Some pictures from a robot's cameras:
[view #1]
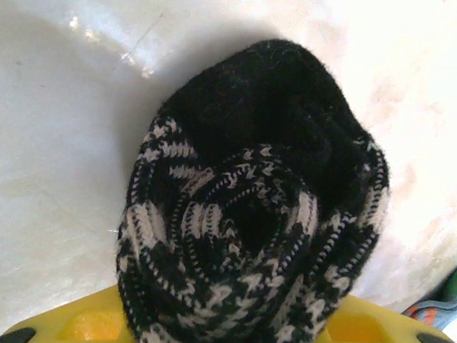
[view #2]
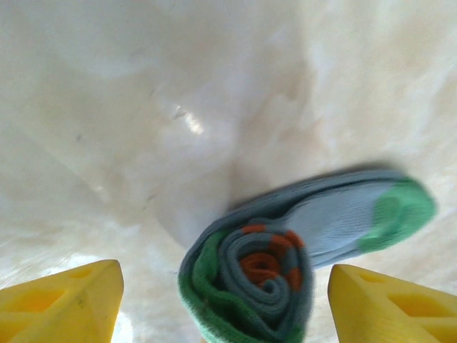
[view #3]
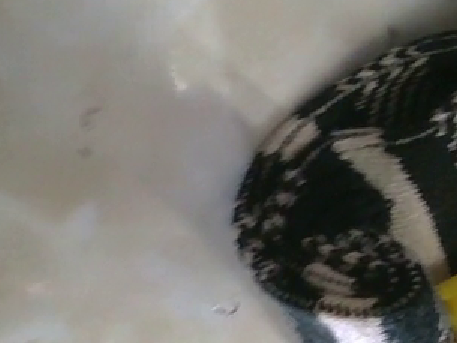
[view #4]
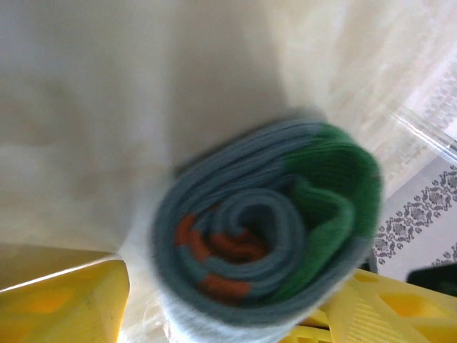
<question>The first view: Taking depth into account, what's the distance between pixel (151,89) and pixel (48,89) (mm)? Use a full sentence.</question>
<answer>The distance from pixel (151,89) to pixel (48,89) is 21 mm.</answer>
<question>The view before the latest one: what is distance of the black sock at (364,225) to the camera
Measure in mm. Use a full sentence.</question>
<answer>The camera is separated from the black sock at (364,225) by 119 mm.</answer>
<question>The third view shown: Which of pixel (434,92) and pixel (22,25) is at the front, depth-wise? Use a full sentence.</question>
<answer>Checking pixel (434,92) against pixel (22,25), the one with less depth is pixel (22,25).</answer>
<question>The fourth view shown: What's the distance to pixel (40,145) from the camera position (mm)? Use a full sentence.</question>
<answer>The depth of pixel (40,145) is 48 mm.</answer>
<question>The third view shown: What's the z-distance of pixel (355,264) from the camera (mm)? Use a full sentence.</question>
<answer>The range from the camera to pixel (355,264) is 109 mm.</answer>
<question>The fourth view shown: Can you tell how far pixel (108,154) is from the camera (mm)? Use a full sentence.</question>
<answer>Pixel (108,154) lies at roughly 58 mm from the camera.</answer>
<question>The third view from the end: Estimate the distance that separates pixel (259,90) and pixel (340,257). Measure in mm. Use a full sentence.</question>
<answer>A straight line from pixel (259,90) to pixel (340,257) would be 137 mm long.</answer>
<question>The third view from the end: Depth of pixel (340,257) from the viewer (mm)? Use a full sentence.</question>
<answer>From the lens, pixel (340,257) is about 184 mm away.</answer>
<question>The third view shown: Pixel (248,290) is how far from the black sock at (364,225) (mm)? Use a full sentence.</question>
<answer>The distance from the black sock at (364,225) to pixel (248,290) is 31 mm.</answer>
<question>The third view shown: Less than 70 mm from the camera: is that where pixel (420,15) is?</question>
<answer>nope</answer>
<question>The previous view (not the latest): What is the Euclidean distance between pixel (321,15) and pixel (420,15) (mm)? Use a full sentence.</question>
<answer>distance from pixel (321,15) to pixel (420,15) is roughly 27 mm</answer>
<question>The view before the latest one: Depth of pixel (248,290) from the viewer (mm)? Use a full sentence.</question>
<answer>Pixel (248,290) appears at a camera distance of 133 mm.</answer>
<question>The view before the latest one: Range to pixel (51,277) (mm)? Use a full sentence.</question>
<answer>The depth of pixel (51,277) is 106 mm.</answer>
